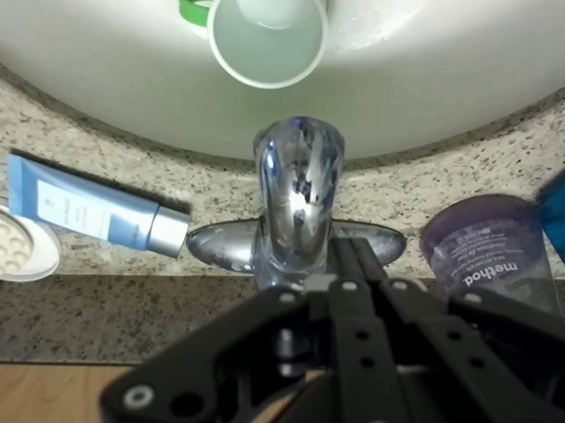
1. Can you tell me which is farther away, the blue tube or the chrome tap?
the blue tube
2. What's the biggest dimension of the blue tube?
119 mm
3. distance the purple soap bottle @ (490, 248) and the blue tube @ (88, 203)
255 mm
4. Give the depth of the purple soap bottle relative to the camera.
273 mm
